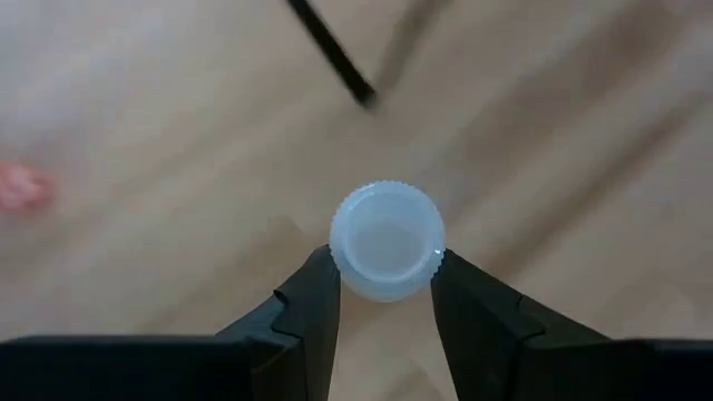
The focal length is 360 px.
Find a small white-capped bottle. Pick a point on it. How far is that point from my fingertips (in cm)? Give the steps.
Where the fingertips would meet: pixel (392, 267), depth ≈ 11.0 cm
Small white-capped bottle: pixel (388, 242), depth ≈ 9.5 cm
Ahead = object depth - fingertip depth = 9.5 - 11.0 = -1.5 cm
Right of the fingertips ≈ -0.2 cm
Down from the fingertips ≈ -0.9 cm
Total distance = √(ahead² + right² + down²) = √((-1.5)² + (-0.2)² + (-0.9)²) = 1.8 cm
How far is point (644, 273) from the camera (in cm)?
24.0
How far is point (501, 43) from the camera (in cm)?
23.3
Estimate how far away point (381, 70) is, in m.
0.214
